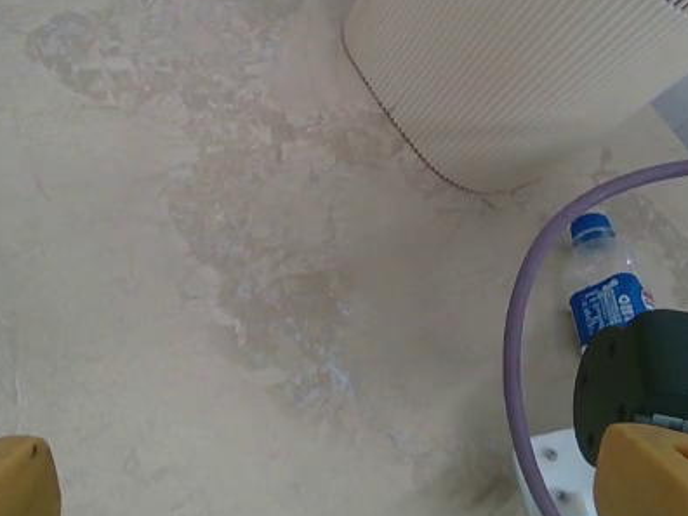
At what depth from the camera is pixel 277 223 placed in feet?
1.38

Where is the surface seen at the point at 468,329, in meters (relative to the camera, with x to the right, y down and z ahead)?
(0.081, 0.046, 0.454)

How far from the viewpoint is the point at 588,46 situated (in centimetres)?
40.5

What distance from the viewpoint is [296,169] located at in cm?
45.2

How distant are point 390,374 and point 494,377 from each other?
8.0 centimetres

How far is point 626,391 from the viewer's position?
10.28 inches

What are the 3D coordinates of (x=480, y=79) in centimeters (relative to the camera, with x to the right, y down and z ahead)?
(9.1, -12.0, 45.2)

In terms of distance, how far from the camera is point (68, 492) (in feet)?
0.95

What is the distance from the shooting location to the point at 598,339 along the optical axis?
0.29 meters

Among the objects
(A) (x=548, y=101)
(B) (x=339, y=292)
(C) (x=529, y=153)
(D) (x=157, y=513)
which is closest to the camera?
(D) (x=157, y=513)

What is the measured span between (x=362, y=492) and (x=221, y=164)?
0.685 feet

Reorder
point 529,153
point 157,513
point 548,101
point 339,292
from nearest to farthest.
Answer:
point 157,513, point 339,292, point 548,101, point 529,153

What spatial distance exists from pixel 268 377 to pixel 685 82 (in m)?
0.69

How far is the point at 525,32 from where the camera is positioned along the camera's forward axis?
16.33 inches

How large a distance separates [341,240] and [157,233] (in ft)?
0.40

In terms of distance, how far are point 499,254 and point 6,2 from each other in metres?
0.38

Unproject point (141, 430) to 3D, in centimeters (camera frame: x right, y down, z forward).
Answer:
(-9.5, 8.0, 31.7)

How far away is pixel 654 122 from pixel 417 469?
551mm

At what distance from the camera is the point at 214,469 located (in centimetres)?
32.6

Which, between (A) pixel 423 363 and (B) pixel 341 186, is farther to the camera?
(B) pixel 341 186

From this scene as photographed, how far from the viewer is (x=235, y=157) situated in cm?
43.1

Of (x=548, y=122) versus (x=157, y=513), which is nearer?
(x=157, y=513)
